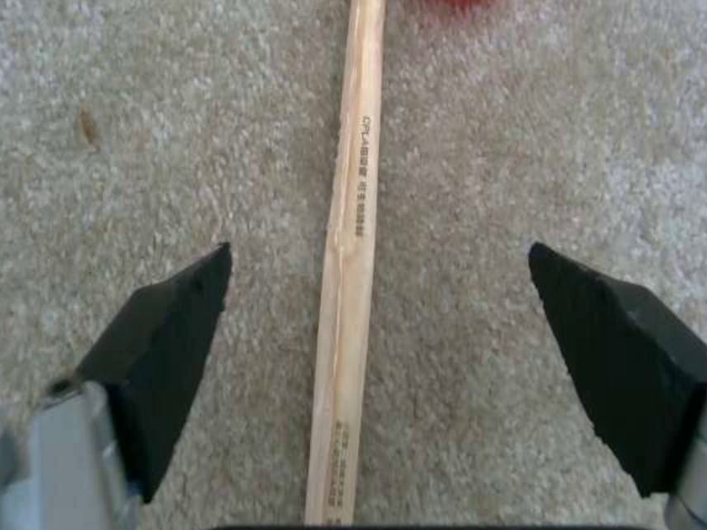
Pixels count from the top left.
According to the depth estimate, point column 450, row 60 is 18.0 cm from the camera.
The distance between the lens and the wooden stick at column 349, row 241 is 14.3 cm.
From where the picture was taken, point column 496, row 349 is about 15.4 cm away.
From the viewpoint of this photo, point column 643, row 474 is 8.3 cm away.
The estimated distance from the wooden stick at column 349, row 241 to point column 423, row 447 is 6.2 cm.
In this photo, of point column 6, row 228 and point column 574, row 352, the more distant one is point column 6, row 228.
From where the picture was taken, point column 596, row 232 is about 16.9 cm away.
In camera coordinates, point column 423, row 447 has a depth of 14.4 cm.
